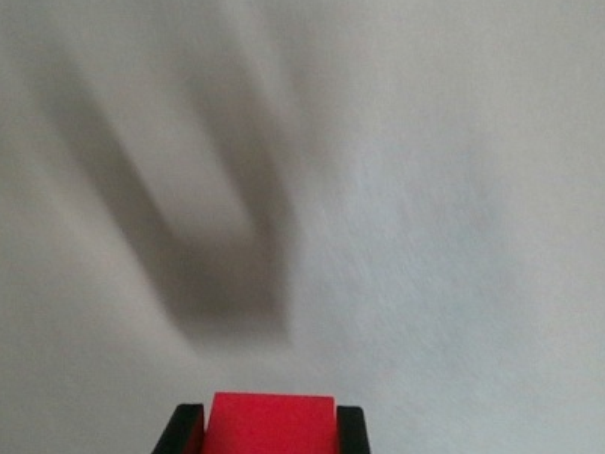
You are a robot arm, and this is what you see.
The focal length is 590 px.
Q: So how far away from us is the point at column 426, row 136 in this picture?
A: 17.0 centimeters
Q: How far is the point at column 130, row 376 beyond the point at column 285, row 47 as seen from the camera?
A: 4.6 centimeters
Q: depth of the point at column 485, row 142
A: 17.1 centimeters
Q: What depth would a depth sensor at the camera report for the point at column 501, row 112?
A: 16.8 centimeters
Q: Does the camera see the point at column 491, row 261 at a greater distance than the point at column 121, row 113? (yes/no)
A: yes
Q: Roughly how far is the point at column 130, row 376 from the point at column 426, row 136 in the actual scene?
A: 12.9 centimeters
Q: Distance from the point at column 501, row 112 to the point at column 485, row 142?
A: 1.0 centimeters
